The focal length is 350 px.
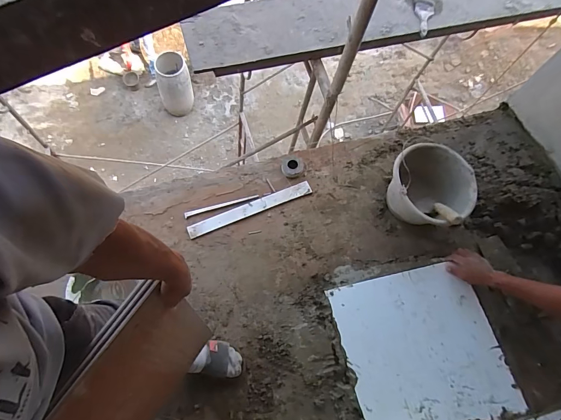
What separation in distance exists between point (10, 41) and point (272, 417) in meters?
1.185

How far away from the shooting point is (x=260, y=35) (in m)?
1.392

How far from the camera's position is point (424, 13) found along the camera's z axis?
151.0cm

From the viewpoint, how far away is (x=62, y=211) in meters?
0.269

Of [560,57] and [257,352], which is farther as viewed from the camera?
[560,57]

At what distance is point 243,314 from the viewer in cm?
121.7

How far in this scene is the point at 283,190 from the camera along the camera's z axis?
4.590 ft

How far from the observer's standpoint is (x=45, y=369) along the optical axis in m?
0.380

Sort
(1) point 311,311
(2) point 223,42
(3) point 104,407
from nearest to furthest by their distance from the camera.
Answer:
(3) point 104,407
(1) point 311,311
(2) point 223,42

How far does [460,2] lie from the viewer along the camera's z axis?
1579 mm

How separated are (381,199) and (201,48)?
91.5cm

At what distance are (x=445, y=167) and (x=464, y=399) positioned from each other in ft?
2.490

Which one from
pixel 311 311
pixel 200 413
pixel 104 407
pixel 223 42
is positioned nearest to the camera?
pixel 104 407

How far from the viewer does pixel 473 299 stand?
4.203 feet

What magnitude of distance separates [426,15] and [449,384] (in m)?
1.403

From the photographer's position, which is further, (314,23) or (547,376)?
(314,23)

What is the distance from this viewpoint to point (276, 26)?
4.662 ft

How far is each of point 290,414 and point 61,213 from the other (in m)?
1.076

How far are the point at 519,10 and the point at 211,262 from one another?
5.645ft

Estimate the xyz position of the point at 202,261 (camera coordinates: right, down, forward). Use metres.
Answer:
(-0.288, 0.188, 1.268)

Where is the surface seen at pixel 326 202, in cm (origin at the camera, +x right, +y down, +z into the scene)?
(17.6, -3.1, 142.0)

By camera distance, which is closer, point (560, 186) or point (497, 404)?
point (497, 404)

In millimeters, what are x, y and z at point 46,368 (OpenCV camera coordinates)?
(-271, 184, 383)
